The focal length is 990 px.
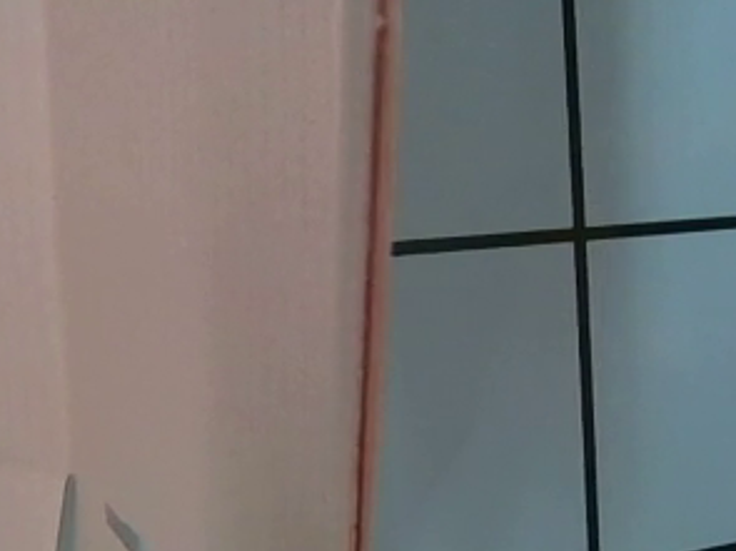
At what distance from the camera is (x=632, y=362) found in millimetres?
289

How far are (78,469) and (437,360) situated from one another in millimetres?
107

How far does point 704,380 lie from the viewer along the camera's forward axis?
29.9 cm

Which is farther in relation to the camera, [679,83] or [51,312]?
[679,83]

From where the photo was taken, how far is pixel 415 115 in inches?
10.31

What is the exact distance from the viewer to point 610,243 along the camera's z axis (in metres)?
0.285

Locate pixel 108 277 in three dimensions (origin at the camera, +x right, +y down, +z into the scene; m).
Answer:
(-0.048, 0.000, 0.181)

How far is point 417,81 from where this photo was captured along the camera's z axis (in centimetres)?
26.2

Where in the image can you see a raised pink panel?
(148, 138)

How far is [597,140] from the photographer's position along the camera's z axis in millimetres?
282

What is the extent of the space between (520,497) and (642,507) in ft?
0.136

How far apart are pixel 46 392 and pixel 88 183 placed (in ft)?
0.143

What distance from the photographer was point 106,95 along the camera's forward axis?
0.176m

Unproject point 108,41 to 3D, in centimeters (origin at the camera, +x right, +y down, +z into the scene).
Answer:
(-4.6, -4.2, 17.5)

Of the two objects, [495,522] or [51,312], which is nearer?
[51,312]

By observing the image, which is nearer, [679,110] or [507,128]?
[507,128]

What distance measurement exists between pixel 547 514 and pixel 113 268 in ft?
0.513

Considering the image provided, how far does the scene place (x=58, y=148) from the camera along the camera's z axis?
18.5cm
